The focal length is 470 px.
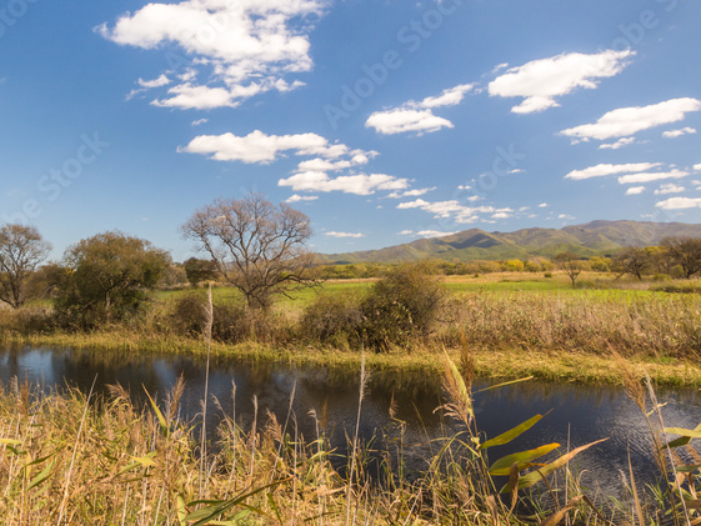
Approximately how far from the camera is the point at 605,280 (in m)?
48.0

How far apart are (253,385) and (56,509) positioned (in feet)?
47.9

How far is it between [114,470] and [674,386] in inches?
645

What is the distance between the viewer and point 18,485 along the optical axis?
2442 millimetres

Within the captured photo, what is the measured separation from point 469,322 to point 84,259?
77.9 feet

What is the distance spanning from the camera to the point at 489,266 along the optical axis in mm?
68517

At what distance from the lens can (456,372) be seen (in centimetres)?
146

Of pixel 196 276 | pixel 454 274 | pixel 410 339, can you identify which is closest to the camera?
pixel 410 339

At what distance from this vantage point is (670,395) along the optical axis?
1415 cm

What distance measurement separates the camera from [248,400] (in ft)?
46.6

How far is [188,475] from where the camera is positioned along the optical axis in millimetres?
2893

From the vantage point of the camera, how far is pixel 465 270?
62.5 metres

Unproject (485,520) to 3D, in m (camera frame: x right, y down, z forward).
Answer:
(1.71, 3.34, 6.61)

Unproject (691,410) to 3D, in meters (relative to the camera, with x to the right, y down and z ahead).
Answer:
(8.38, 3.62, 12.88)

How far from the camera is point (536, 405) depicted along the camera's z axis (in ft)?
45.9

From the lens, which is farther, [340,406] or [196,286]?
[196,286]

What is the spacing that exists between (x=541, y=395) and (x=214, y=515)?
15.6m

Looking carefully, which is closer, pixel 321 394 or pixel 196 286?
pixel 321 394

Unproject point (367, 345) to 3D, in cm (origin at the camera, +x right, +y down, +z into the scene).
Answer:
(63, 365, 2153)

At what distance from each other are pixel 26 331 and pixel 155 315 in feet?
33.6

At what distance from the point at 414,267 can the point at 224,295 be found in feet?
44.0

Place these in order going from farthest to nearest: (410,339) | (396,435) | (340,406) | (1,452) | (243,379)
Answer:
(410,339), (243,379), (340,406), (396,435), (1,452)

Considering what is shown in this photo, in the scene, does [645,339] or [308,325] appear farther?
[308,325]
